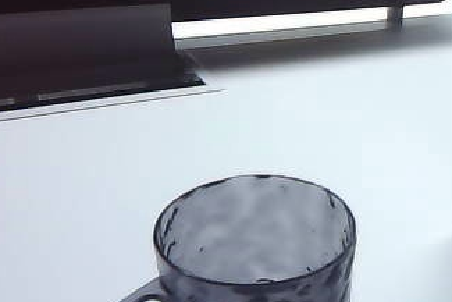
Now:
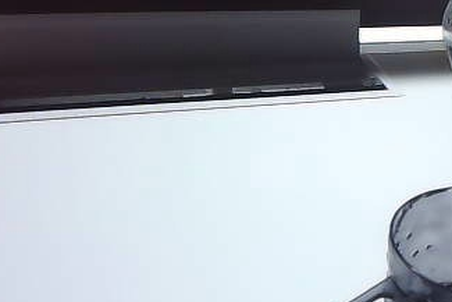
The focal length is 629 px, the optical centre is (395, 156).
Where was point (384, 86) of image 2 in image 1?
[203, 82]
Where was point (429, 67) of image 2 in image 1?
[250, 59]
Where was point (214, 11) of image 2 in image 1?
[0, 13]
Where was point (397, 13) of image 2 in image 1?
[214, 5]
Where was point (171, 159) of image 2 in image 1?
out of view
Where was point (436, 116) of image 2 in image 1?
[258, 108]
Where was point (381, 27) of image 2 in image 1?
[199, 20]
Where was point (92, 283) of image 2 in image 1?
out of view
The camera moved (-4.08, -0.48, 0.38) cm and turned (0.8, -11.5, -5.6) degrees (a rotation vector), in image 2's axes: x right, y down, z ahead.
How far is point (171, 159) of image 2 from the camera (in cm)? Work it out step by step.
In image 1: out of view, so can't triangulate
Estimated depth ≈ 46.8 cm
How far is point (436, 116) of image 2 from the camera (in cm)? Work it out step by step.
In image 1: (258, 108)
Lens distortion: small
With the camera's turn undone = (258, 108) rotated by (-0.8, 11.5, 5.6) degrees = (391, 111)
Disparity in x = 391 - 436 = -45 px
Pixels from centre = 391 - 395 = -4 px
Depth = (focal length * move right - pixels from centre * move ahead) / disparity = (629 * (-4.08) - (-4) * 0.38) / (-45) = (-2566.32 - (-1.52)) / (-45) = -2564.8 / (-45) = 57.0 cm
